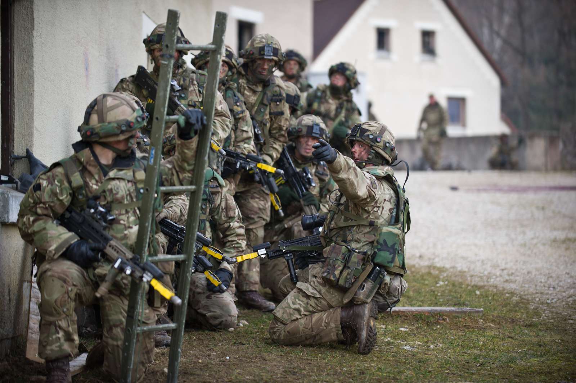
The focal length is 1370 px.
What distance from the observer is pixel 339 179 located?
9227mm

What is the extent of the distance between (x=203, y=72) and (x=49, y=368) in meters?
5.63

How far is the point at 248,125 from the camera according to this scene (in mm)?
13727

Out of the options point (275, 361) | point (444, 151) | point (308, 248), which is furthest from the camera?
point (444, 151)

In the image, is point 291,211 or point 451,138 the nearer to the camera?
point 291,211

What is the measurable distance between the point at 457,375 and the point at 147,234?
2.57 metres

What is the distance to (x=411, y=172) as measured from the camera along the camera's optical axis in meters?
40.3

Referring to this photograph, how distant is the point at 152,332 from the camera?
8086 millimetres

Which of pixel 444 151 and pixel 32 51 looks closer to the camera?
pixel 32 51

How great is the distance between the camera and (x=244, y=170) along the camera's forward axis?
43.5 feet

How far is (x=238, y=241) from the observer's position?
11.7 metres

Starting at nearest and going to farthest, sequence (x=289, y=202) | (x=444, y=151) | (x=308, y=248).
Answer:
(x=308, y=248)
(x=289, y=202)
(x=444, y=151)

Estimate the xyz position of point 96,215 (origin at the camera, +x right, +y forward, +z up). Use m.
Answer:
(-1.10, 7.87, -0.14)

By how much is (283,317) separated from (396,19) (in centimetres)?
5137

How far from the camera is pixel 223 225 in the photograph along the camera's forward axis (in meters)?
11.7

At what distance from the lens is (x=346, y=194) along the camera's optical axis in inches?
376

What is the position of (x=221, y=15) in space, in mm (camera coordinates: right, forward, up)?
(-371, 7617, 979)

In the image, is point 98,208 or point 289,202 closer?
point 98,208

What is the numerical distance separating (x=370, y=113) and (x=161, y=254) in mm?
31202

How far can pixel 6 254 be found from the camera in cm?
897

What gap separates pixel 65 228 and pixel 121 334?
2.31 ft

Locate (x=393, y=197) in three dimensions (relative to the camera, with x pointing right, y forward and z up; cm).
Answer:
(79, 1024, -4)

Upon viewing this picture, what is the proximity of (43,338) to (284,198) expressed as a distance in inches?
275
